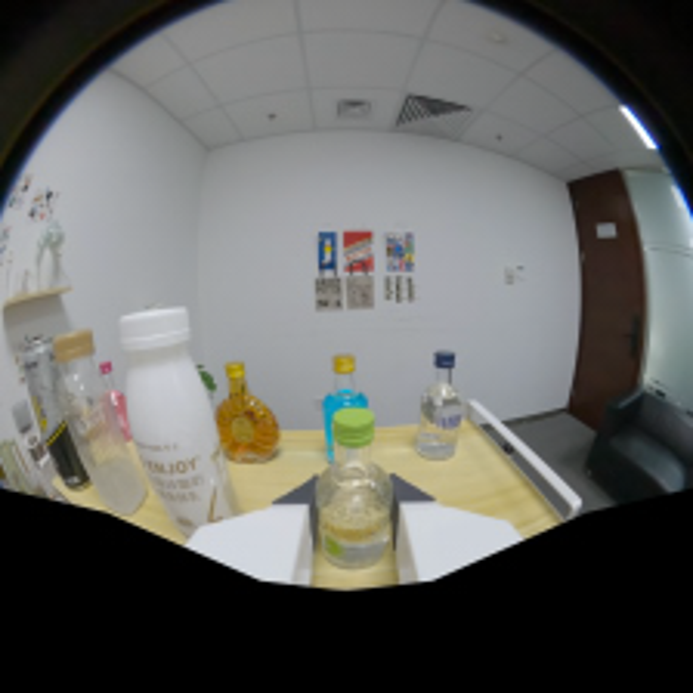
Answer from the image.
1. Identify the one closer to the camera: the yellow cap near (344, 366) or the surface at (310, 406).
yellow cap near (344, 366)
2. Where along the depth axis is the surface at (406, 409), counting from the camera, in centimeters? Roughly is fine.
208
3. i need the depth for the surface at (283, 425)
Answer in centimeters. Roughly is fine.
207
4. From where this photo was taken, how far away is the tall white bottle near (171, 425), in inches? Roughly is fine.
4
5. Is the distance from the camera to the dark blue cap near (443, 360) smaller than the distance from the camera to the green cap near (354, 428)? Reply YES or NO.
NO
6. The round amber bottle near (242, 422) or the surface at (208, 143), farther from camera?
surface at (208, 143)
